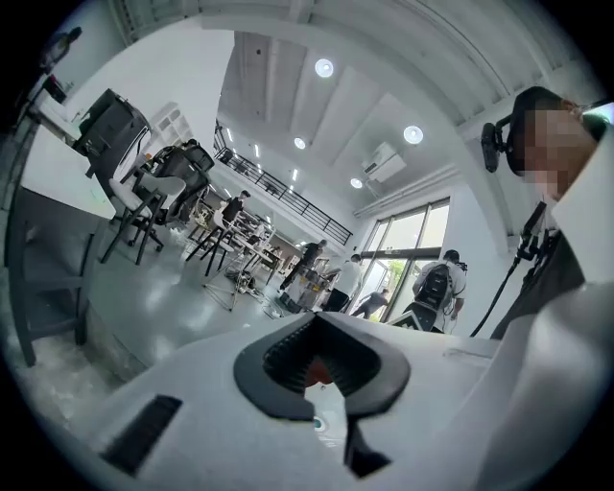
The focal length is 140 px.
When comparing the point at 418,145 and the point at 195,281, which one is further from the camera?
the point at 418,145

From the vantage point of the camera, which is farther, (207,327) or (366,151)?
(366,151)

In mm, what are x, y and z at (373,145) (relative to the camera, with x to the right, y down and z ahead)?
(2092, -3225, 4131)

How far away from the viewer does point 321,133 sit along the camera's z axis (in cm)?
489.5

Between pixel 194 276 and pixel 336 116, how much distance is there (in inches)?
225.14

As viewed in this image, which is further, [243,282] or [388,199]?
[388,199]

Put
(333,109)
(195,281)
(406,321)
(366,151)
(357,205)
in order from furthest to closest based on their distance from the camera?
(357,205), (366,151), (333,109), (195,281), (406,321)

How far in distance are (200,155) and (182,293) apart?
51.09 inches

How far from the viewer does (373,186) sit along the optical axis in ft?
17.79

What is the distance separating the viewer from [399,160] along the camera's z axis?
3.74 meters

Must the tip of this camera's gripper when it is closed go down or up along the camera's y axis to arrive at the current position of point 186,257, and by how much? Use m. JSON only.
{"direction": "down", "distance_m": 0.170}

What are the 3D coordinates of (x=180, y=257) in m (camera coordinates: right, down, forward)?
(-1.689, 0.211, 1.506)

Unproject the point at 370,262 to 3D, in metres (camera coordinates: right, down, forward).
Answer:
(2.101, 0.743, 4.880)

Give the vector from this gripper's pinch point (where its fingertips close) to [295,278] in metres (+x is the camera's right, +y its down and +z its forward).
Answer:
(-0.316, 0.704, 2.765)

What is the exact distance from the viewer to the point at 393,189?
16.444 feet

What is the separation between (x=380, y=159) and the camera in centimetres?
409.9

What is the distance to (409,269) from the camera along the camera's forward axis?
10.804 feet

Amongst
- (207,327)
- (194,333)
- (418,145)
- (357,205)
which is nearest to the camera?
(194,333)

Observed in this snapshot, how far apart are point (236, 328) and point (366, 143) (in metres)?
5.77

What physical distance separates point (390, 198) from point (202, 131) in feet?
20.02

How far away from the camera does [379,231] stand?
553.4 centimetres

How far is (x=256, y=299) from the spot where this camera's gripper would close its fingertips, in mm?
2235

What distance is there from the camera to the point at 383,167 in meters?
4.30

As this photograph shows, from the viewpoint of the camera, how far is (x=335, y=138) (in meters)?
4.78

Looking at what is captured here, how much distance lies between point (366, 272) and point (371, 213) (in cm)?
275.0

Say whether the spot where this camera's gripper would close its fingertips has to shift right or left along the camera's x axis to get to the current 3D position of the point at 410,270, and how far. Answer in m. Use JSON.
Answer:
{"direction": "right", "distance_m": 2.543}

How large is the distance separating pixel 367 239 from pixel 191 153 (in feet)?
19.57
